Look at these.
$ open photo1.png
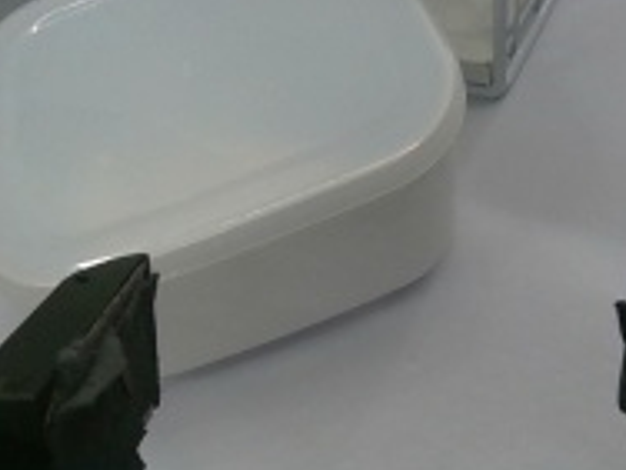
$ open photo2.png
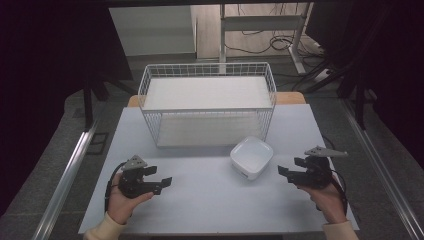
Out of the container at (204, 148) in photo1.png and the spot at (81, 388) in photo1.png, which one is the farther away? The container at (204, 148) in photo1.png
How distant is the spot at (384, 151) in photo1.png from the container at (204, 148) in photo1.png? 1.7 inches
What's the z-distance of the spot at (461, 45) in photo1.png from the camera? 9.7 inches
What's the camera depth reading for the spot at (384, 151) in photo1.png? 6.5 inches
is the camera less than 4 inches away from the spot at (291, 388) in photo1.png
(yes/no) No
